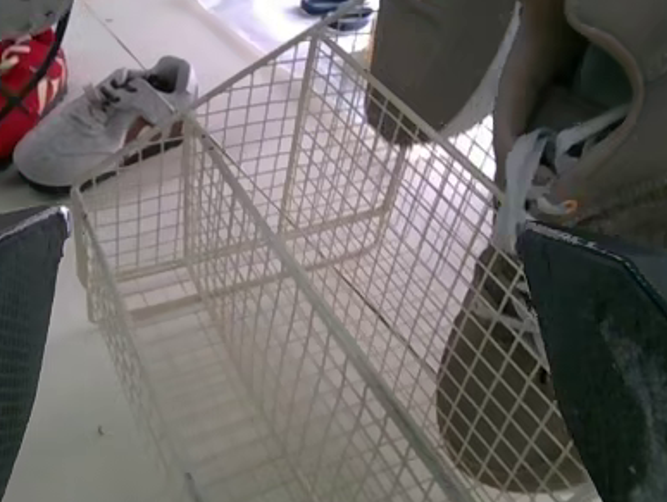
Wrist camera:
Range to the point at (595, 373)? Tell me briefly.

Close to 84 millimeters.

Please give distance of the point at (162, 342) from the point at (400, 6). Answer in a sentence.

They're about 242 millimeters apart.

Is the point at (57, 2) at less than 200 millimeters from the camera?

No.

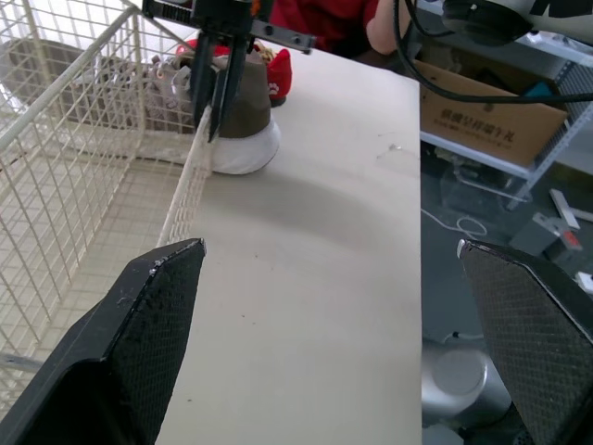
Range to the point at (319, 17)? Tell me briefly.

Close to 826 millimeters.

Please give distance of the point at (395, 403) from the point at (319, 17). Answer in a sentence.

They're about 823 millimeters apart.

Is the point at (154, 391) at less than 200 millimeters from the camera?

Yes.

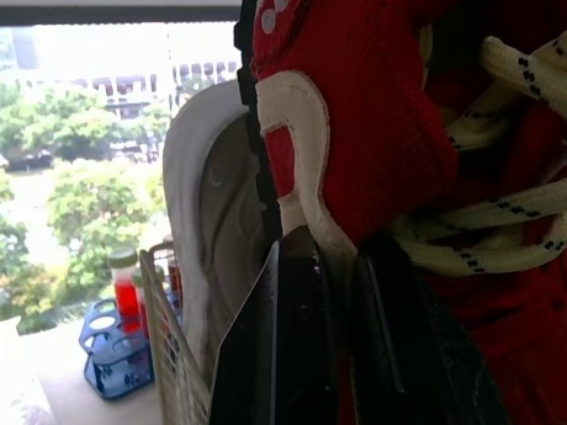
Range to the point at (11, 106)? Tell me briefly.

Close to 761 millimeters.

Please give distance of the point at (411, 138) from the point at (110, 362). Answer in a sentence.

They're about 510 millimeters apart.

Is the point at (408, 22) at less than 45 millimeters from the camera?

No.

